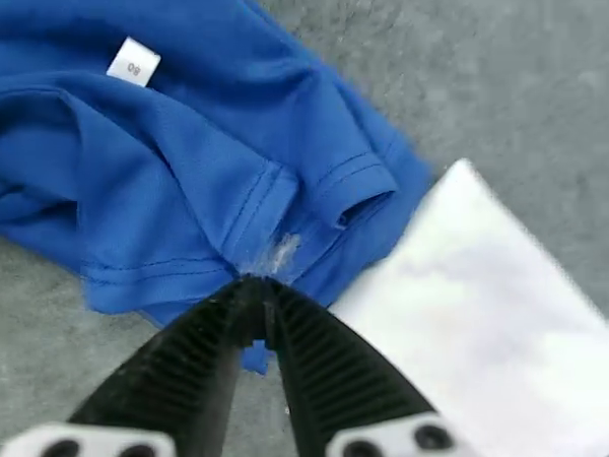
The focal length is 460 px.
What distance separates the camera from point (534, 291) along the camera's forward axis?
23.7cm

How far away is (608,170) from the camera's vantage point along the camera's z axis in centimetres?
25.7

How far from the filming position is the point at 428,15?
22.1cm

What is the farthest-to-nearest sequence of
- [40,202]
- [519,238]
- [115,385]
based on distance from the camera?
1. [519,238]
2. [40,202]
3. [115,385]

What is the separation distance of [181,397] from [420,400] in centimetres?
4.6

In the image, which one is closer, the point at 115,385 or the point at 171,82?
the point at 115,385

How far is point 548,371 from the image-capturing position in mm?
245

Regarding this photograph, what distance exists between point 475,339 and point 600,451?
96 mm

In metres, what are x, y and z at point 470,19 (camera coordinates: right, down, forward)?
(0.080, -0.101, 0.226)

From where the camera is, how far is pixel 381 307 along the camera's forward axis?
223 mm

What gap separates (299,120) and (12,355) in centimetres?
16.5

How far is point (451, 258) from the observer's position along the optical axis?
0.746ft

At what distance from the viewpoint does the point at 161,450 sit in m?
0.074

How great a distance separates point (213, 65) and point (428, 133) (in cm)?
10.8

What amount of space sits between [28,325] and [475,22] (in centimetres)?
25.2

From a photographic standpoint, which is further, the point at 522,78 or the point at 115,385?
the point at 522,78

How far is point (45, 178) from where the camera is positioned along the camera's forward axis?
0.604ft

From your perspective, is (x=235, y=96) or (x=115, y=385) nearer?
(x=115, y=385)

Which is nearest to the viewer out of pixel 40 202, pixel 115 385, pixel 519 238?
pixel 115 385

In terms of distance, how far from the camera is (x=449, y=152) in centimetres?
23.4

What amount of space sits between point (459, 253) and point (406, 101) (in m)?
0.079

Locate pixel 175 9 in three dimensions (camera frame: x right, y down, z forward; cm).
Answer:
(-5.1, -8.6, 18.1)

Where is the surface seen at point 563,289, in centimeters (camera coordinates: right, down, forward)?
(13.0, 3.1, 23.6)
